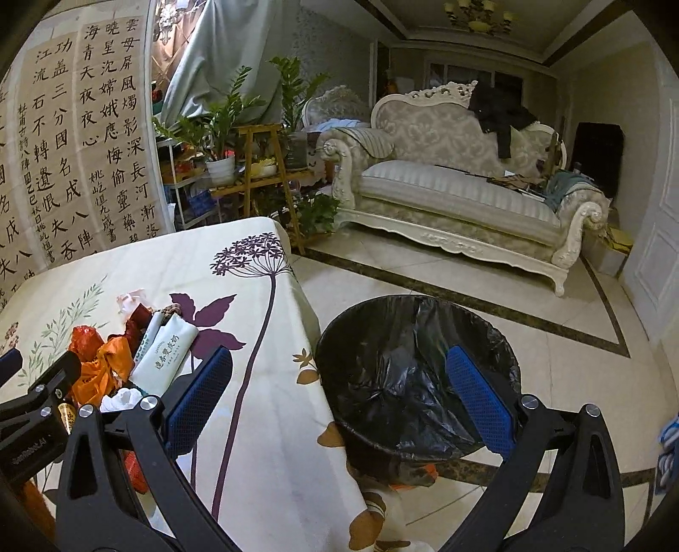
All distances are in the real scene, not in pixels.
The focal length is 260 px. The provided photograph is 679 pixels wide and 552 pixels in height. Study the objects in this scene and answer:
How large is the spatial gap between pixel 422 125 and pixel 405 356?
193.2 centimetres

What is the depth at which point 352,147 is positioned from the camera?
1466mm

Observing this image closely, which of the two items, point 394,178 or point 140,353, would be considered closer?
point 140,353

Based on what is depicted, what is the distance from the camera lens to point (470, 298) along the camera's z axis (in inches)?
49.44

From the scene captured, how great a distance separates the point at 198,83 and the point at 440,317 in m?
1.528

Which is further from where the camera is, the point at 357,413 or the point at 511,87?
the point at 511,87

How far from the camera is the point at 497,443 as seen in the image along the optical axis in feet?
0.193

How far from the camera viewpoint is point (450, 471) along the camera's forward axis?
0.571 m

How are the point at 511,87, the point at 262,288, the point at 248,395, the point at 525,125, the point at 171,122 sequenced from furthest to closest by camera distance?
the point at 511,87, the point at 525,125, the point at 171,122, the point at 262,288, the point at 248,395

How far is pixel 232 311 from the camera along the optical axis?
0.275 meters

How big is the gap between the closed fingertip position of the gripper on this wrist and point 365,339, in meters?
0.295

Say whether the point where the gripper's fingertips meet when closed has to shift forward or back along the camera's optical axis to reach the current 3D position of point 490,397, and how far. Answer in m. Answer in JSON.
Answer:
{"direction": "back", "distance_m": 0.059}

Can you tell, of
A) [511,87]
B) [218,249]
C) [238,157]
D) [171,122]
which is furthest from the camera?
[511,87]

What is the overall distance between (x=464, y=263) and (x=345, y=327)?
53.38 inches

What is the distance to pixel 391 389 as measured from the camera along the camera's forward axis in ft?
1.164

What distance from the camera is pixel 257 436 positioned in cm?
16.4

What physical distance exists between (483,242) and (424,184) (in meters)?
0.481

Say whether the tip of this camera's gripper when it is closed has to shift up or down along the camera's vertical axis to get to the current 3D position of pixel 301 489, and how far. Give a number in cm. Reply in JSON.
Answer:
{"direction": "down", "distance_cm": 10.9}

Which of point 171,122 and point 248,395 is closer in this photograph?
point 248,395

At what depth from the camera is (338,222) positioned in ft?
5.742

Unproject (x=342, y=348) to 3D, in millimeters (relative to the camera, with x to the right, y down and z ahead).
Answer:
(3, 116, 399)

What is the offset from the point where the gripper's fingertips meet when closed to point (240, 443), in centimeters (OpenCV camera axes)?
(-7.6, 9.1, 2.8)

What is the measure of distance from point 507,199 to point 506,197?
1.9cm

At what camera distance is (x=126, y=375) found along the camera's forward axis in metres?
0.161

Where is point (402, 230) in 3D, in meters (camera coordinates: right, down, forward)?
(0.386, -0.272, 1.585)

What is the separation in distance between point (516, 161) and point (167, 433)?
2158 mm

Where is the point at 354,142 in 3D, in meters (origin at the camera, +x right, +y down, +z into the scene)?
(0.089, -0.802, 1.455)
